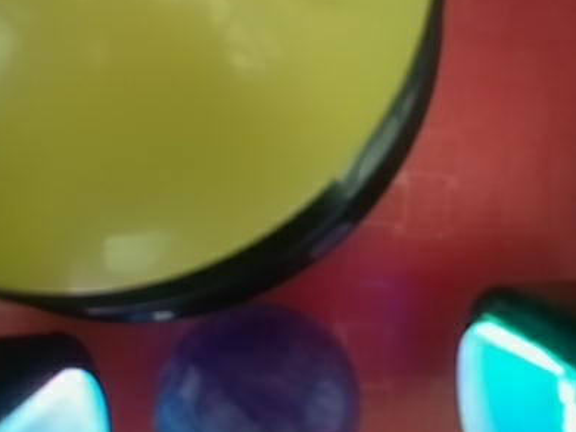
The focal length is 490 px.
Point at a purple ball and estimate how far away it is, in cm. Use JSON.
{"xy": [257, 413], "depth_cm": 5.2}
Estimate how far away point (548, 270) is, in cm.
7.9
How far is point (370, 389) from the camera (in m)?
0.077
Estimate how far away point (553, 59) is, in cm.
8.0
